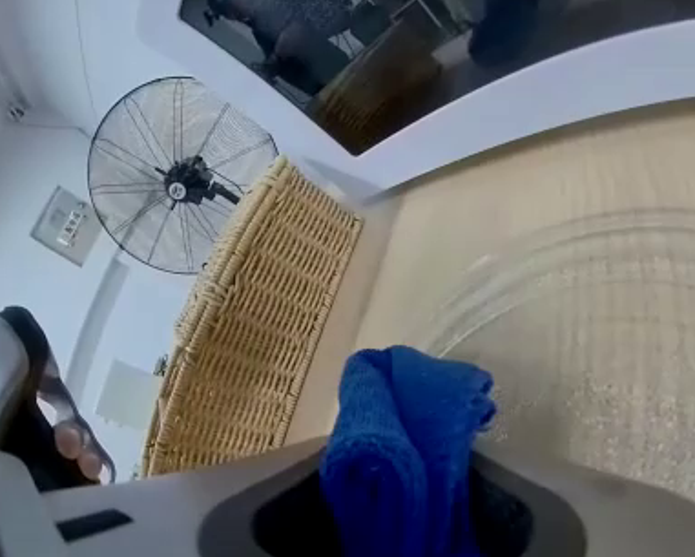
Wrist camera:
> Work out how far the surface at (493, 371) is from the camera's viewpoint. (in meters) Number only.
0.10
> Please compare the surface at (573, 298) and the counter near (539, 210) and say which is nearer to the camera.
surface at (573, 298)
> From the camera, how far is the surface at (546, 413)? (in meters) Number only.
0.08
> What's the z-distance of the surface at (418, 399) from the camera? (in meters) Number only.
0.09
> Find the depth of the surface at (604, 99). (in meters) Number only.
0.09
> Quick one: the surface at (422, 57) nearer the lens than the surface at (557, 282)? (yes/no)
no
